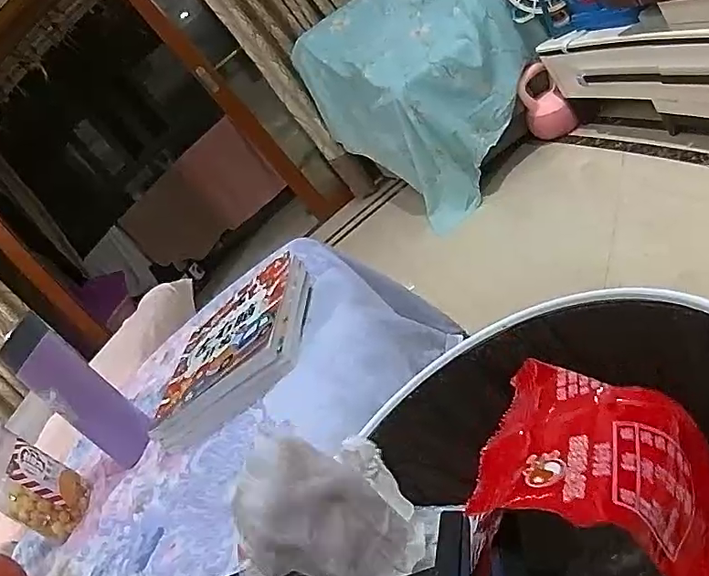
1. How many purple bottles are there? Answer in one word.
One
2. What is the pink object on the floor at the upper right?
A pink kettlebell
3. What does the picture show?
A tilted view of a room with a red wrapper over a black bin with a white rim, next to a cloth-covered surface holding books, a purple bottle and a snack container.
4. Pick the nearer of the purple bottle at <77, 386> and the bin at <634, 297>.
The bin
